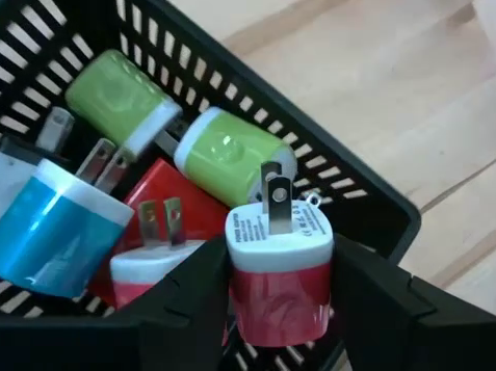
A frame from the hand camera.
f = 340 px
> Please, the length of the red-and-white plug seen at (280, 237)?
Somewhere around 53 mm.
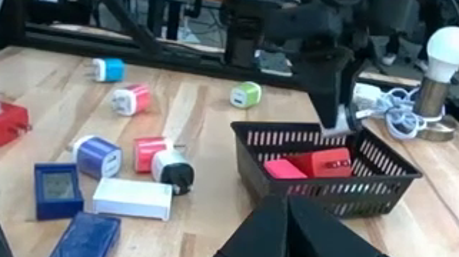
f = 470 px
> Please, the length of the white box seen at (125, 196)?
Somewhere around 60 mm.
